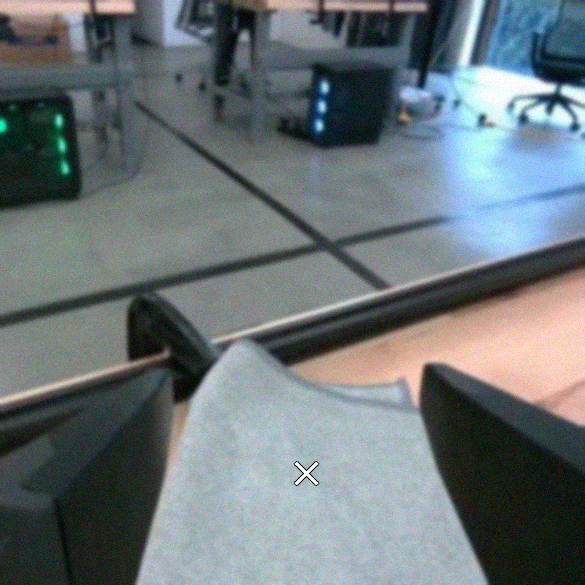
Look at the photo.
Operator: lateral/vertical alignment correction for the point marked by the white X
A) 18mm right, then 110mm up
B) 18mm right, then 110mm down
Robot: B) 18mm right, then 110mm down
